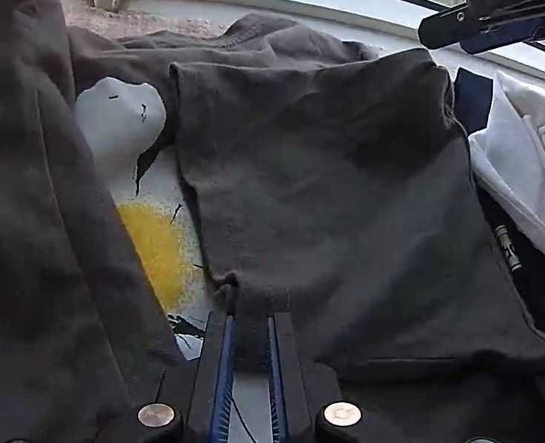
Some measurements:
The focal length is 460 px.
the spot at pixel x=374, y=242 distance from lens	20.5 centimeters
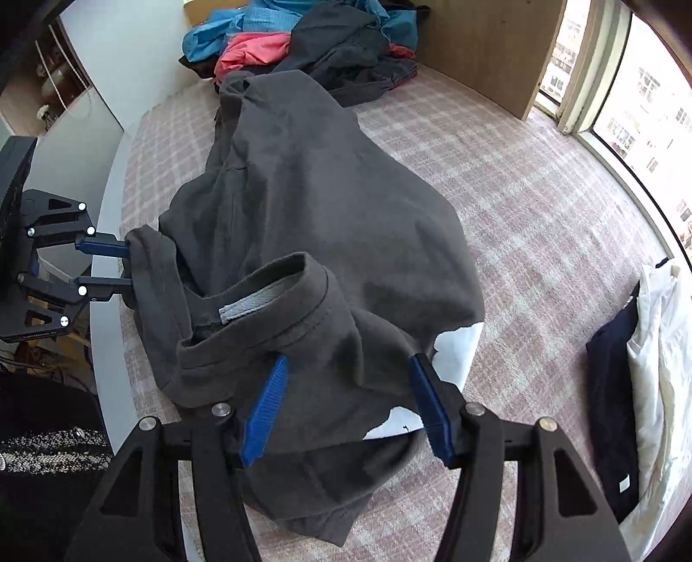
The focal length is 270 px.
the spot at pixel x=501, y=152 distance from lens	25.8 centimeters
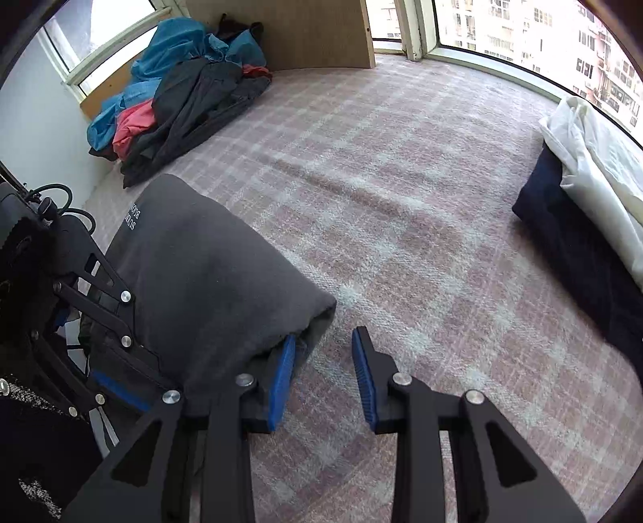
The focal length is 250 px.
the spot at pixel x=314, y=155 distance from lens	21.8 centimeters
